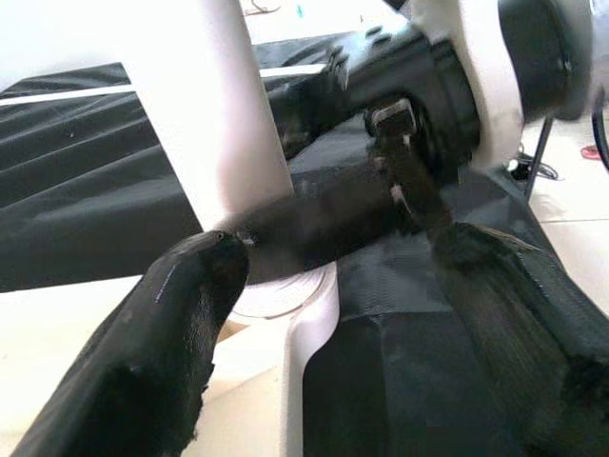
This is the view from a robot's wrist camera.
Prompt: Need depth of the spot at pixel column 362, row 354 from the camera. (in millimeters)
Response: The spot at pixel column 362, row 354 appears at a camera distance of 215 mm.

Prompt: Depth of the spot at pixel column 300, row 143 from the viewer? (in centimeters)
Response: Along the camera's viewing axis, the spot at pixel column 300, row 143 is 16 cm out.

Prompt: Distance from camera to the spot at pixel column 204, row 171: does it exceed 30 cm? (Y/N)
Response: N

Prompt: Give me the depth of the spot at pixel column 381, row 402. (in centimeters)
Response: The spot at pixel column 381, row 402 lies at roughly 19 cm from the camera.

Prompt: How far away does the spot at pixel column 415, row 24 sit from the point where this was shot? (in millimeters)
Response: From the viewpoint of this photo, the spot at pixel column 415, row 24 is 121 mm away.

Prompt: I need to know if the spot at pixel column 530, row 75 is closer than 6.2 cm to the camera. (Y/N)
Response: N

